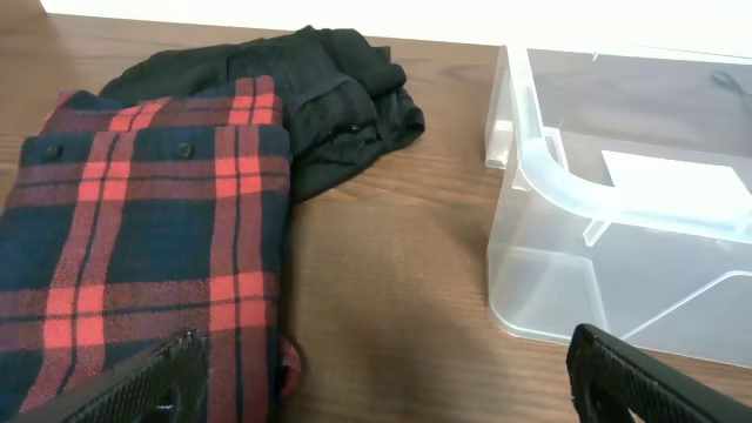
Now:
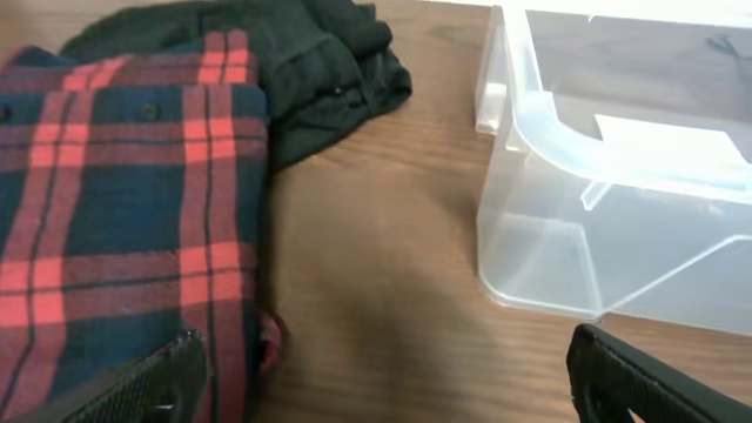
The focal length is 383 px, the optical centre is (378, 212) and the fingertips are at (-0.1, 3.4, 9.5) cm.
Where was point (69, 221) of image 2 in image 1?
[111, 251]
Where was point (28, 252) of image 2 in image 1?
[74, 279]
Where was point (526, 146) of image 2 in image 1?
[530, 186]
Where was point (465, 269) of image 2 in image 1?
[476, 300]
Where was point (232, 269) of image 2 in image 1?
[257, 297]
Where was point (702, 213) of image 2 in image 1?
[703, 248]
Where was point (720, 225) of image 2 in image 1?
[721, 260]
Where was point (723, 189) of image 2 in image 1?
[714, 229]
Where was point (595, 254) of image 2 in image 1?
[602, 287]
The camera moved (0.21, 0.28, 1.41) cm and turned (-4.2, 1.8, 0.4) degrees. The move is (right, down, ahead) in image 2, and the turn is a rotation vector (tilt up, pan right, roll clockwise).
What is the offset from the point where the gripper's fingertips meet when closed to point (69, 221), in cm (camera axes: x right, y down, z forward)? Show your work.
In image 1: (111, 251)
Lens distortion: small
With the camera's turn undone = (111, 251) rotated by (4.2, -1.8, -0.4) degrees = (94, 225)
Shift in x = 94 - 69 = 25 px
Pixels from centre = 94 - 378 = -284 px
Depth = (focal length * move right - pixels from centre * move ahead) / shift = (383 * 0.21 - (-284) * 1.41) / 25 = (80.43 - (-400.44)) / 25 = 480.87 / 25 = 19.2 cm
Right of the camera ~ -15.7 cm
Down from the camera ~ 0.5 cm
Offset = (right, down, depth) - fingertips = (-15.7, 0.5, 19.2) - (-0.1, 3.4, 9.5) = (-15.6, -2.9, 9.7) cm
Between the fingers? no
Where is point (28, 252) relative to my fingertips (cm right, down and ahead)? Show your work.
In image 1: (74, 279)
Lens distortion: small
With the camera's turn undone = (74, 279) rotated by (4.2, -1.8, -0.4) degrees = (58, 254)
Shift in x = 58 - 28 = 30 px
Pixels from centre = 58 - 378 = -320 px
Depth = (focal length * move right - pixels from centre * move ahead) / shift = (383 * 0.21 - (-320) * 1.41) / 30 = (80.43 - (-451.2)) / 30 = 531.63 / 30 = 17.7 cm
Right of the camera ~ -16.4 cm
Down from the camera ~ 1.9 cm
Offset = (right, down, depth) - fingertips = (-16.4, 1.9, 17.7) - (-0.1, 3.4, 9.5) = (-16.3, -1.5, 8.2) cm
Between the fingers? no
